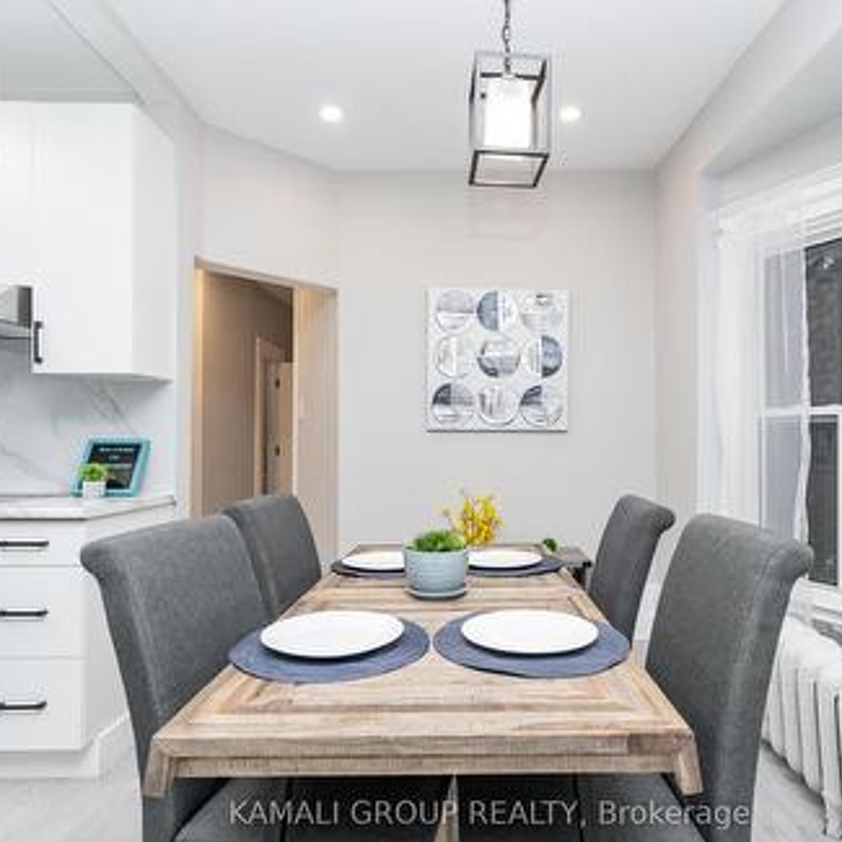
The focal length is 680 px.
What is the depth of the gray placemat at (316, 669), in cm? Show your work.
Edges: (227, 658), (429, 646)
True span: about 35.3 cm
Span in pixels = sqrt((429 - 227)^2 + (658 - 646)^2) = 202 px
Depth = focal length * true span / span in pixels = 680 * 35.3 / 202 = 118.8 cm
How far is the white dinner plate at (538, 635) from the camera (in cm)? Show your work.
Edges: (461, 631), (599, 631)
True span: about 27.0 cm
Span in pixels = 599 - 461 = 138 px
Depth = focal length * true span / span in pixels = 680 * 27.0 / 138 = 133.0 cm
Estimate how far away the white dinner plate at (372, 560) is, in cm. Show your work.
Edges: (340, 560), (404, 560)
True span: about 19.9 cm
Span in pixels = 404 - 340 = 64 px
Depth = focal length * true span / span in pixels = 680 * 19.9 / 64 = 211.4 cm
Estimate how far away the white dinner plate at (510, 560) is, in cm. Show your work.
Edges: (467, 559), (543, 559)
True span: about 23.9 cm
Span in pixels = 543 - 467 = 76 px
Depth = focal length * true span / span in pixels = 680 * 23.9 / 76 = 213.8 cm
